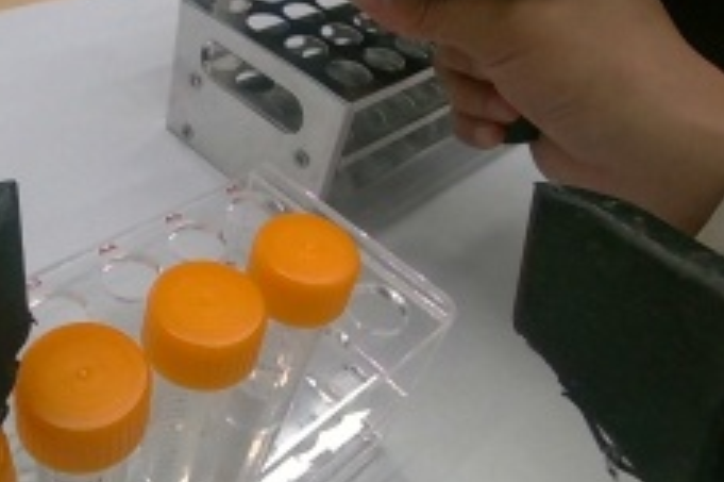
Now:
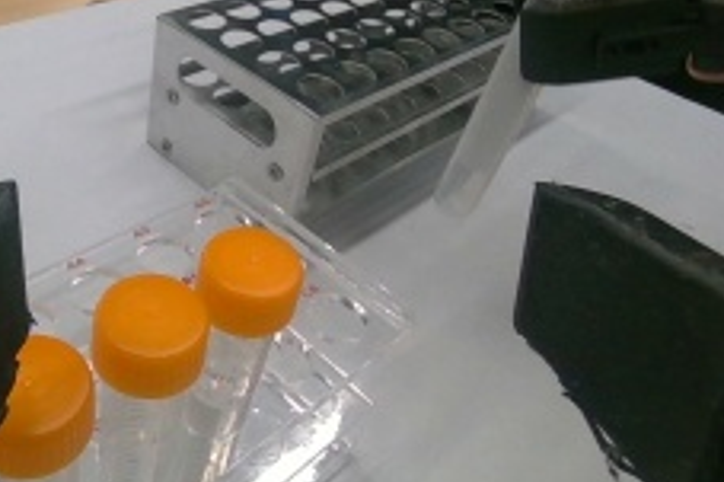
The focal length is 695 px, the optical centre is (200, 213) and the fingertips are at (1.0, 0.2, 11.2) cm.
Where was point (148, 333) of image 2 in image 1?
[204, 322]
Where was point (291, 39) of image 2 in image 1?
[318, 23]
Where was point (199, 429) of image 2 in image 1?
[240, 421]
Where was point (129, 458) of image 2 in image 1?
[168, 448]
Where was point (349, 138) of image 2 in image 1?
[375, 125]
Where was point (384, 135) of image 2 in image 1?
[411, 122]
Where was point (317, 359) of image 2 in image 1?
[352, 350]
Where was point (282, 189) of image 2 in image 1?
[308, 176]
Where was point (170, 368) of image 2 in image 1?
[227, 359]
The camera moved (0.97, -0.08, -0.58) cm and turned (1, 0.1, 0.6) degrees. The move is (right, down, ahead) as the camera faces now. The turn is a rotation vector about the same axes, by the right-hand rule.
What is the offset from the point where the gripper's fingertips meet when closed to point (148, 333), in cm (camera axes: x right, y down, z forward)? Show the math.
In image 1: (204, 322)
Lens distortion: small
With the camera's turn undone = (204, 322) rotated by (-1, -0.1, -0.6) degrees = (204, 334)
Parallax in x = 204 - 148 = 56 px
Pixels from centre = 204 - 200 = 4 px
Depth = (focal length * move right - pixels from centre * move ahead) / parallax = (695 * 0.97 - 4 * (-0.58)) / 56 = (674.15 - (-2.32)) / 56 = 676.47 / 56 = 12.1 cm
Right of the camera = (x - centre x) * depth / focal length = (148 - 200) * 12.1 / 695 = -0.9 cm
Down from the camera = (y - centre y) * depth / focal length = (333 - 213) * 12.1 / 695 = 2.1 cm
From the fingertips = (right, down, depth) - fingertips = (-0.9, 2.1, 12.1) - (1.0, 0.2, 11.2) = (-1.9, 1.9, 0.9) cm
Between the fingers? no
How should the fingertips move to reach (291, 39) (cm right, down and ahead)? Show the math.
In image 1: (318, 23)
Lens distortion: small
With the camera's turn undone = (318, 23) rotated by (-1, -0.1, -0.6) degrees = (314, 35)
Parallax in x = 314 - 291 = 23 px
Pixels from centre = 314 - 200 = 114 px
Depth = (focal length * move right - pixels from centre * move ahead) / parallax = (695 * 0.97 - 114 * (-0.58)) / 23 = (674.15 - (-66.12)) / 23 = 740.27 / 23 = 32.2 cm
Right of the camera = (x - centre x) * depth / focal length = (291 - 200) * 32.2 / 695 = 4.2 cm
Down from the camera = (y - centre y) * depth / focal length = (39 - 213) * 32.2 / 695 = -8.1 cm
From the fingertips = (right, down, depth) - fingertips = (4.2, -8.1, 32.2) - (1.0, 0.2, 11.2) = (3.2, -8.3, 21.0) cm
Between the fingers? no
